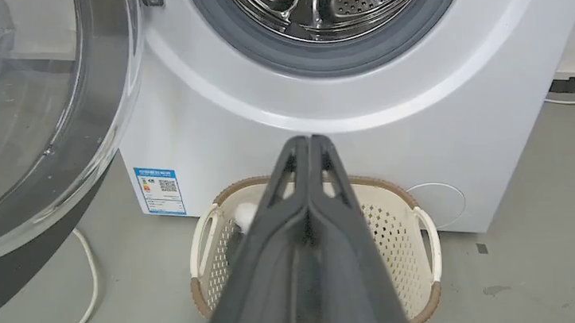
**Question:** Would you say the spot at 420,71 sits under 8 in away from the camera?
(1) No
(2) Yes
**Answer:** (1)

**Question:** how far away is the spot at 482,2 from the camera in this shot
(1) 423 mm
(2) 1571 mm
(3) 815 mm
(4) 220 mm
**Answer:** (1)

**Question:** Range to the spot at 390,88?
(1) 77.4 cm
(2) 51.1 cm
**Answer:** (2)

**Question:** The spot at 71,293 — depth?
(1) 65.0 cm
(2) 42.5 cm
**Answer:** (1)

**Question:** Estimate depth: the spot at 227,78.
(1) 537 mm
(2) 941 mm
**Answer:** (1)

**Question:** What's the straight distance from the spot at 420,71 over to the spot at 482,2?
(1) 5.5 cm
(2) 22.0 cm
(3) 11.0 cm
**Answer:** (3)

